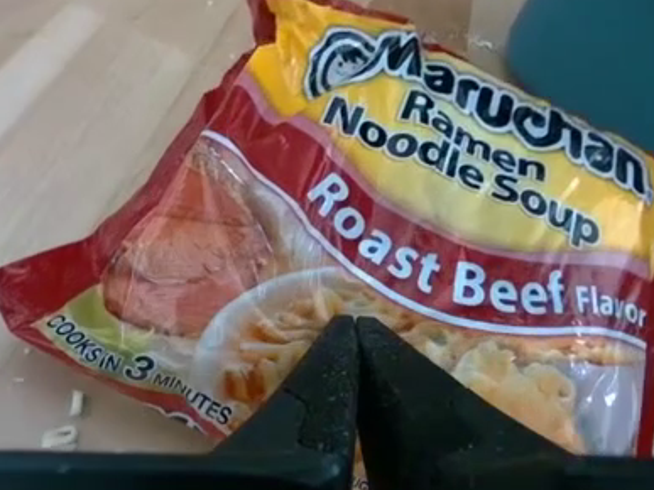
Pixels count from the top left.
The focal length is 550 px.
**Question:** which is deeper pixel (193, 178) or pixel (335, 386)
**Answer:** pixel (193, 178)

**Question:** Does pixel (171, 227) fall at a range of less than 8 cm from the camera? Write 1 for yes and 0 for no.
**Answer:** 0

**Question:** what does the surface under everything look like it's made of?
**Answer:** light-colored wood

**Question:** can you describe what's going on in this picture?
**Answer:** a packet of maruchan roast beef flavor ramen is lying on a light wooden surface, with a few pale crumbs scattered around it. dark gripper fingers reach in from the bottom edge, and part of something teal shows in the top right corner.

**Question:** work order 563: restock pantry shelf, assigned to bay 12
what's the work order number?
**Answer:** the work order number is 563.

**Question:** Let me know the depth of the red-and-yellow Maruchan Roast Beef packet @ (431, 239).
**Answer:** roughly 12.7 cm

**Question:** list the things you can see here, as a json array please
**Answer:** ["ramen noodle soup packet", "light wooden surface", "dark gripper fingers", "teal object", "pale crumbs"]

